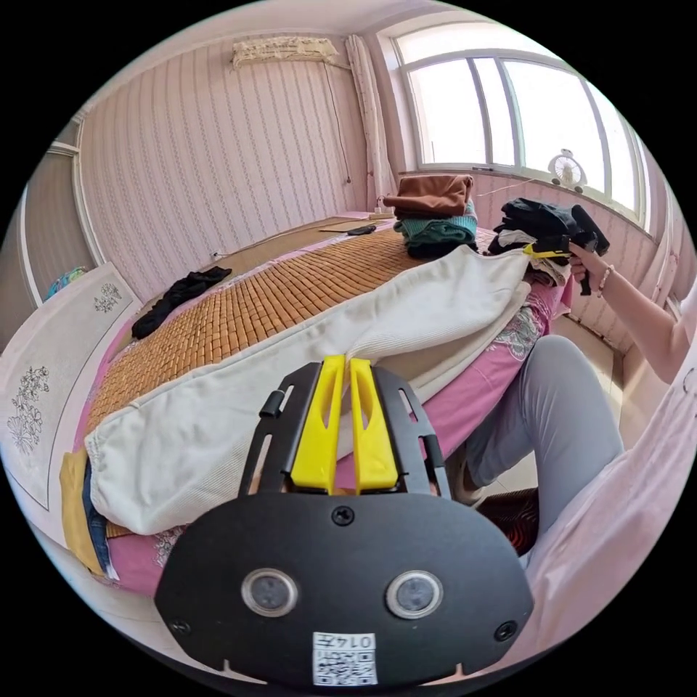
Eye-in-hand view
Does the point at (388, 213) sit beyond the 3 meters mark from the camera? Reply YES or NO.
NO

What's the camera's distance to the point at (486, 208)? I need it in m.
about 1.164 meters

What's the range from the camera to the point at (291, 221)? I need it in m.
about 1.803 meters

